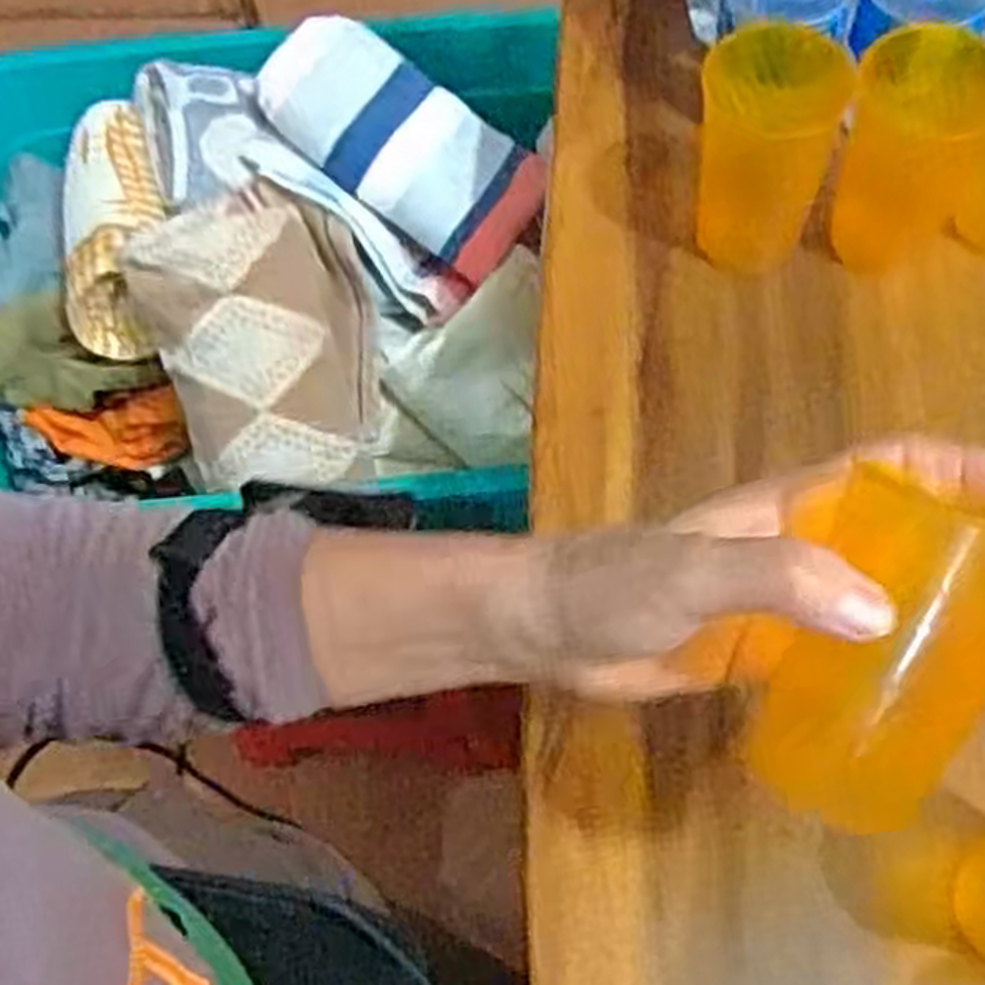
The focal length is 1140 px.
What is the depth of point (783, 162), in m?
0.476
